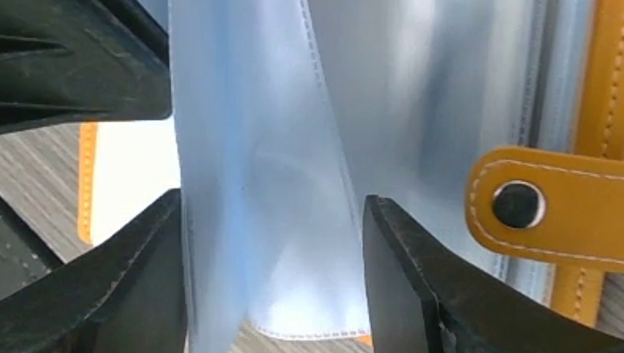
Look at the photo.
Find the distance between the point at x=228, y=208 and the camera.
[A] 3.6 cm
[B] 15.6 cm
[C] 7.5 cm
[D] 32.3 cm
[B]

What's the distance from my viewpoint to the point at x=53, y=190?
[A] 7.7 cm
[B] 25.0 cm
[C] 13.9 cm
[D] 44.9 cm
[B]

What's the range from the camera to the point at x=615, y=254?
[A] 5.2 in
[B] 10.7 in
[A]

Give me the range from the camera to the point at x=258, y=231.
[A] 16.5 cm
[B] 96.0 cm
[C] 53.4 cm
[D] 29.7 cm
[A]

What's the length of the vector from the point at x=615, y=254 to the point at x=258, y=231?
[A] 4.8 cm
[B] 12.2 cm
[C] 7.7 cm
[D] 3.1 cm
[C]

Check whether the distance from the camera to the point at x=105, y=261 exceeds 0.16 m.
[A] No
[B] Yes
[A]

